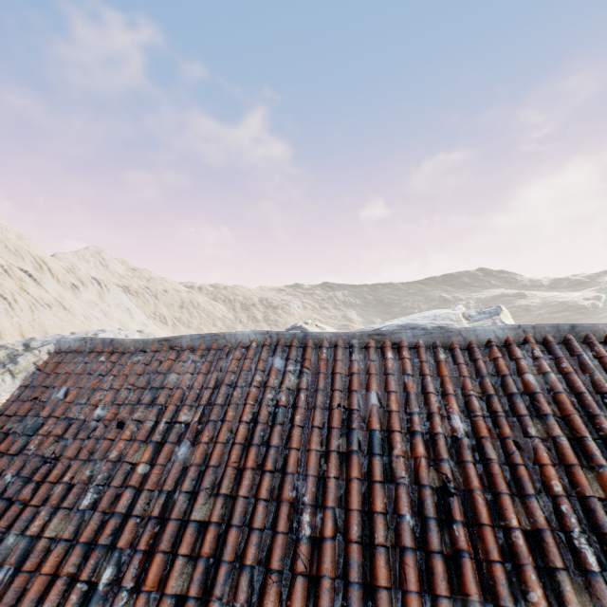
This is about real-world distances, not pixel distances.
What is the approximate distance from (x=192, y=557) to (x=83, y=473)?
148 centimetres

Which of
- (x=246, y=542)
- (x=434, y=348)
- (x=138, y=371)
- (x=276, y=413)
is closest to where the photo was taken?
(x=246, y=542)

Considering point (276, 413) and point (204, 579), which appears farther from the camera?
point (276, 413)

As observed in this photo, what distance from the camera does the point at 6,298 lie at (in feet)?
155

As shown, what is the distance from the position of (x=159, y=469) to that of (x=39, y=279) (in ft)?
250

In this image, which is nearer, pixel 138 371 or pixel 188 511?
pixel 188 511

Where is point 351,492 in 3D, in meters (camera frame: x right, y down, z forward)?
(0.39, 1.53, 2.46)

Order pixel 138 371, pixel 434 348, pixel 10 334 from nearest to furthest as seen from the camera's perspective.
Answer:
pixel 434 348
pixel 138 371
pixel 10 334

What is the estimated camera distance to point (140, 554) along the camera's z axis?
7.84 feet

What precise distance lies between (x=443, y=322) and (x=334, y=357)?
719 inches

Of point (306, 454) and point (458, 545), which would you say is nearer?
point (458, 545)

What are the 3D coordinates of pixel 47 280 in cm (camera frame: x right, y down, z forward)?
(-5506, -501, 6538)

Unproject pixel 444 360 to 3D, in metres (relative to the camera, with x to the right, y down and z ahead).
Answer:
(1.53, 0.62, 3.30)

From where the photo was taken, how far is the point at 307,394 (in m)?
3.29

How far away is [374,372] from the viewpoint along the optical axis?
3.32m

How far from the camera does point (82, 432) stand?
3.38 m

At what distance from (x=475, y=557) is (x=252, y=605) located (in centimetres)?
156

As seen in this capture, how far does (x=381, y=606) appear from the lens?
193 centimetres

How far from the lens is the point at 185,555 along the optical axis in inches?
91.7

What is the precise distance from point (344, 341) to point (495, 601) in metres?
2.41

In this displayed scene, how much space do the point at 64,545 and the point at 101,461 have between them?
708 millimetres

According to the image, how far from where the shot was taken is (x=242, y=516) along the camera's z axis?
8.12ft

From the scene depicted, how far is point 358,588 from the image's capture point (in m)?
2.03
